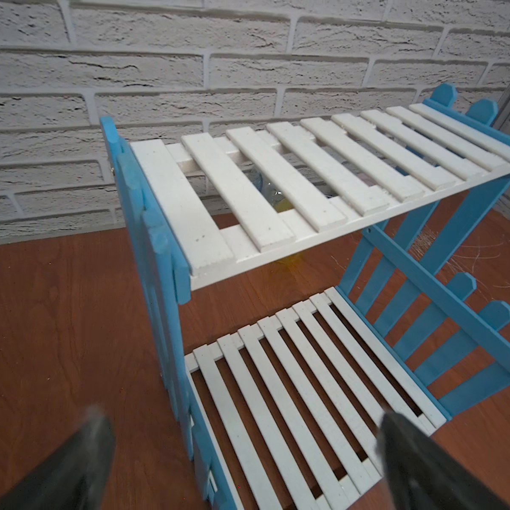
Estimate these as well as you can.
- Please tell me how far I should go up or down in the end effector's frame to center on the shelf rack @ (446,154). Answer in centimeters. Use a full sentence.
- The up/down offset of the shelf rack @ (446,154) from the tool axis, in the gripper's own frame, is 6.1 centimeters up.
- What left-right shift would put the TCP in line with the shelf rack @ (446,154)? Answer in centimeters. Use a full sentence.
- The horizontal offset in the image from the tool tip to the shelf rack @ (446,154) is 14.0 centimeters to the right.
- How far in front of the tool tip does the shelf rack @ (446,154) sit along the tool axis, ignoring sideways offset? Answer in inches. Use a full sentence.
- Along where the gripper points, the separation between its tips and the shelf rack @ (446,154) is 5.9 inches.
